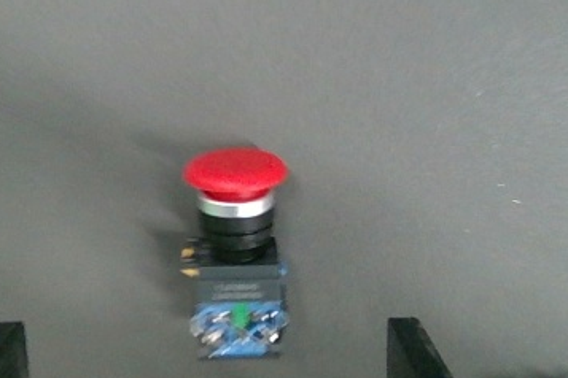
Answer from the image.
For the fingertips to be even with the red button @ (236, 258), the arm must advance 69 millimeters.
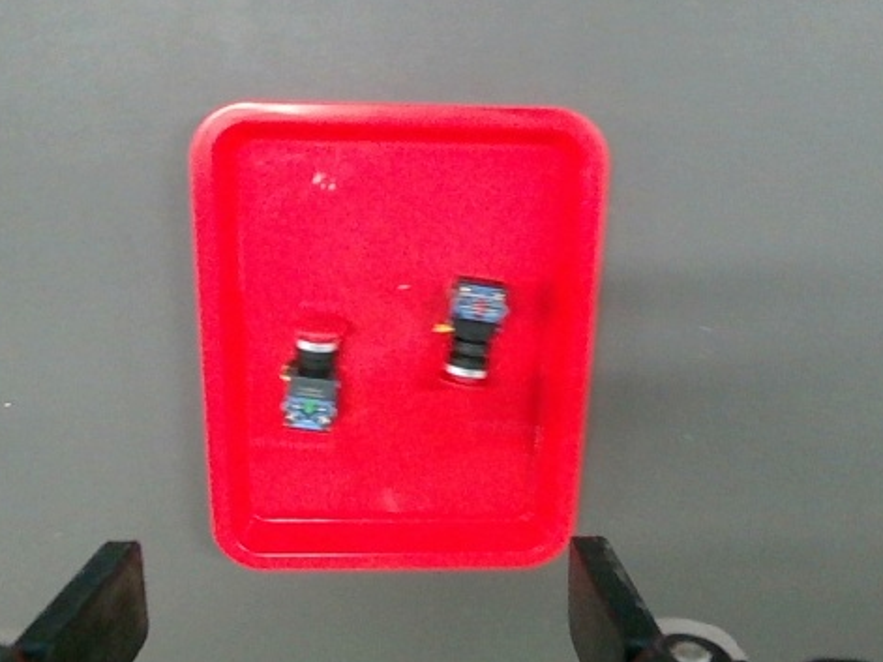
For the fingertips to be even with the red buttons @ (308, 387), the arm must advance 343 millimeters.
